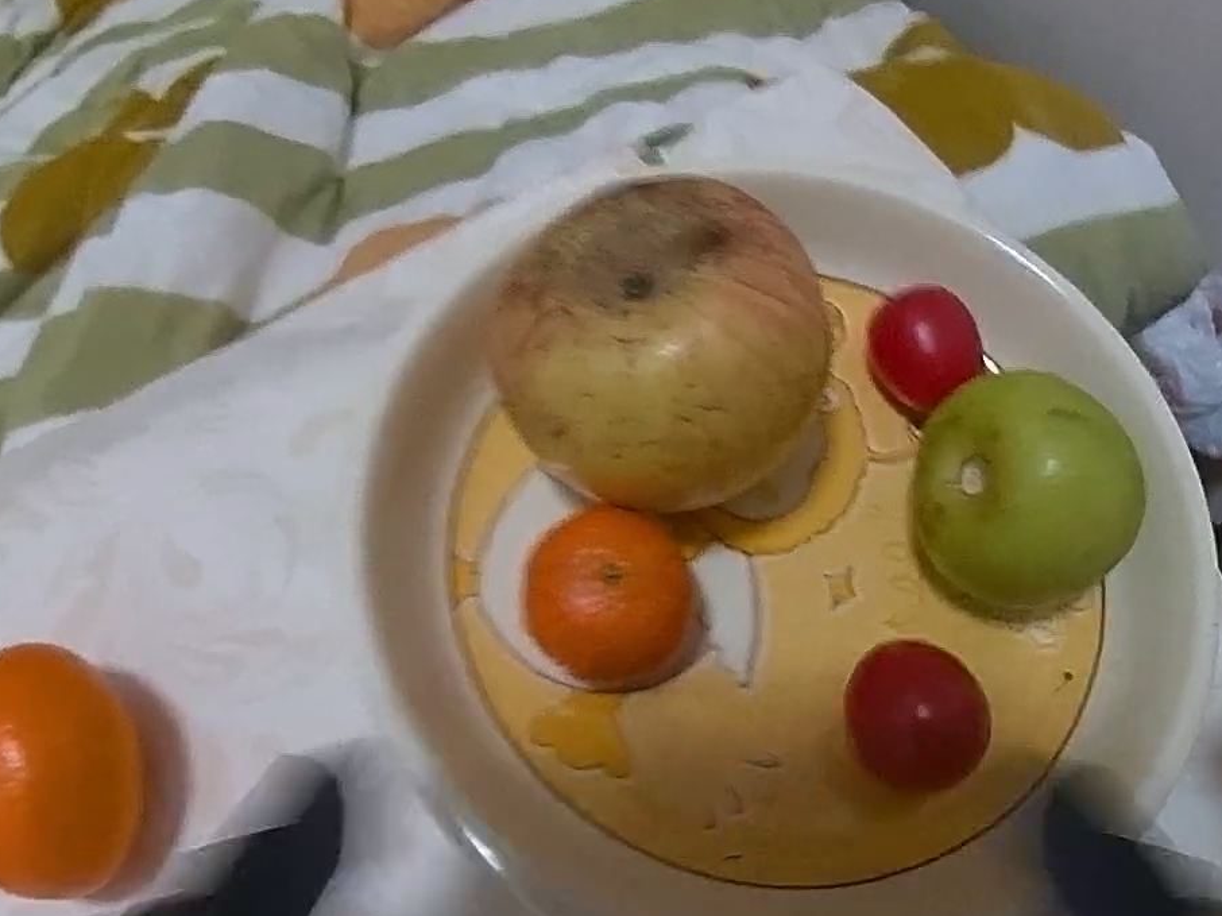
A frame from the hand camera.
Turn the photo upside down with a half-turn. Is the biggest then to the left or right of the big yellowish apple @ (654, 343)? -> right
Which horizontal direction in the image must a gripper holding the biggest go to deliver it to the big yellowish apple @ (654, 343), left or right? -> right
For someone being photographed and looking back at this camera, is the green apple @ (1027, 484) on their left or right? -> left
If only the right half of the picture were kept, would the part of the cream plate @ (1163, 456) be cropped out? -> no
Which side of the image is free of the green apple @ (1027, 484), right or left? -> left
